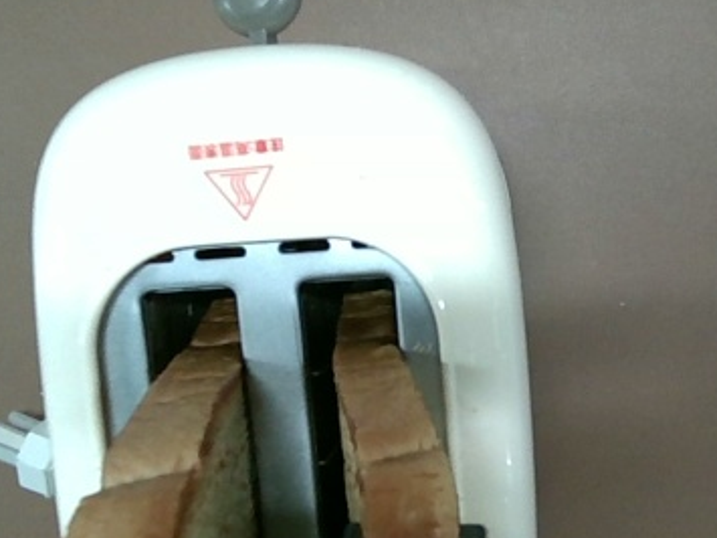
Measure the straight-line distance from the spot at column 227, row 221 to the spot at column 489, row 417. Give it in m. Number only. 0.084
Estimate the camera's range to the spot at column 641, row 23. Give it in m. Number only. 0.332
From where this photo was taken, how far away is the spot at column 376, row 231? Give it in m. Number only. 0.198
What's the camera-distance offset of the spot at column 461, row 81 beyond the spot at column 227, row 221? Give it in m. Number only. 0.145
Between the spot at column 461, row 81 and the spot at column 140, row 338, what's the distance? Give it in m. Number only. 0.196
